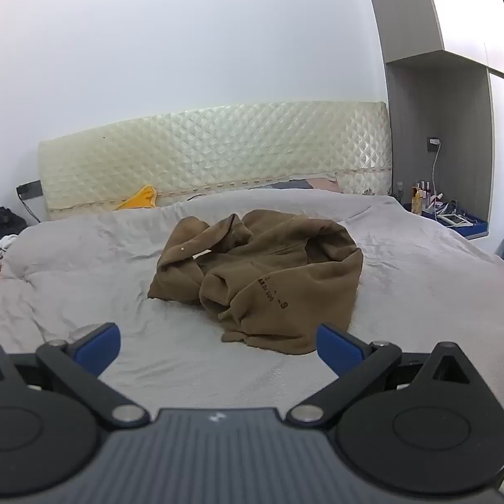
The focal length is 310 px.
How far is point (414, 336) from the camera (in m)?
0.482
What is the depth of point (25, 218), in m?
1.450
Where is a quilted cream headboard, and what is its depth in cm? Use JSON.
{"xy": [187, 154], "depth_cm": 135.7}
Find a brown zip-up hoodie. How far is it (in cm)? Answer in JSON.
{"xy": [274, 275], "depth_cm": 58.2}
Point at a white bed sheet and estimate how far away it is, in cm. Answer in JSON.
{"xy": [73, 275], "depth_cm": 94.4}
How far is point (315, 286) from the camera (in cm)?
59.6
